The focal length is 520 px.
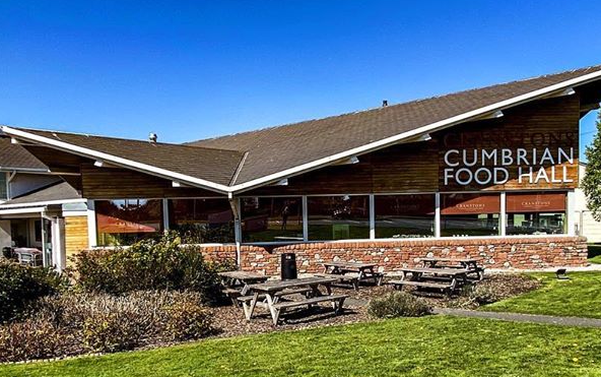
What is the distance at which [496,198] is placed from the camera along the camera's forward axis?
53.9 feet

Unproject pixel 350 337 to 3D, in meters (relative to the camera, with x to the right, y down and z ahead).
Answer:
(0.77, 2.28, 7.75)

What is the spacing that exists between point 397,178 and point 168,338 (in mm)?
9904

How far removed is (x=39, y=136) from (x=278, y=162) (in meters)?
7.11

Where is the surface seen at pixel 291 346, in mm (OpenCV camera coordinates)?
(-118, 2308, 7459)

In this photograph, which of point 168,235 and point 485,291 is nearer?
point 485,291

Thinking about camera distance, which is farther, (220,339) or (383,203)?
(383,203)

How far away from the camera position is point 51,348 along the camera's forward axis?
26.1ft

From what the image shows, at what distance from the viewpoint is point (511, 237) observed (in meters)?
16.2

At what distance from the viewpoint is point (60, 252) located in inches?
710

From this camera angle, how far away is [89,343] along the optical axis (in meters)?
8.08

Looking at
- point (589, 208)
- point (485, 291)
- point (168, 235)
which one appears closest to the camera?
point (485, 291)

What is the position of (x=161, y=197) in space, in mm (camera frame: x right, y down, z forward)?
(-4366, 325, 16618)

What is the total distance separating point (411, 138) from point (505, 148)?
3.21 m

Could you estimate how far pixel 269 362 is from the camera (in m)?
6.60

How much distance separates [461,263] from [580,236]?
519 cm

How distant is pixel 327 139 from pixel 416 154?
131 inches

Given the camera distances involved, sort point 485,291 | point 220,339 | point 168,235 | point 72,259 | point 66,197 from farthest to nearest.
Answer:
point 66,197, point 72,259, point 168,235, point 485,291, point 220,339

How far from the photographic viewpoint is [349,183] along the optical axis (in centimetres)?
1651

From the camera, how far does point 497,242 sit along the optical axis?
1609 centimetres

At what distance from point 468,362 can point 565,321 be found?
302cm

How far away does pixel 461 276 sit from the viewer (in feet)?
39.0

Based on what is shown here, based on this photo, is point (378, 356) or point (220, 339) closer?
point (378, 356)
